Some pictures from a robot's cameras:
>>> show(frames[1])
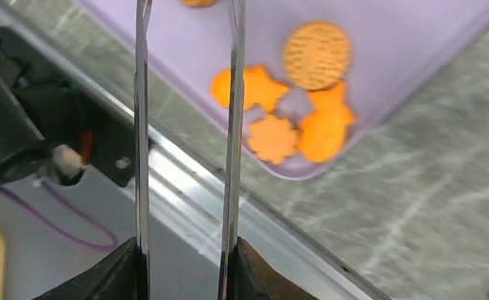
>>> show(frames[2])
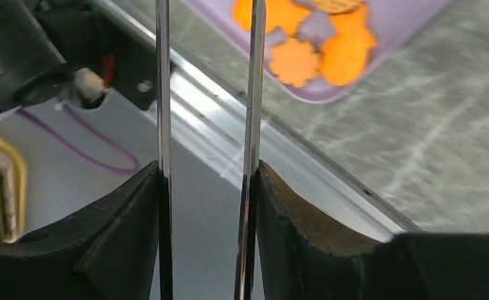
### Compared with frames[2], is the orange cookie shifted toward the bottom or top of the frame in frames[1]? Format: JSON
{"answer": "bottom"}

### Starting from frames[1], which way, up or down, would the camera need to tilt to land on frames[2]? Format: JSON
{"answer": "down"}

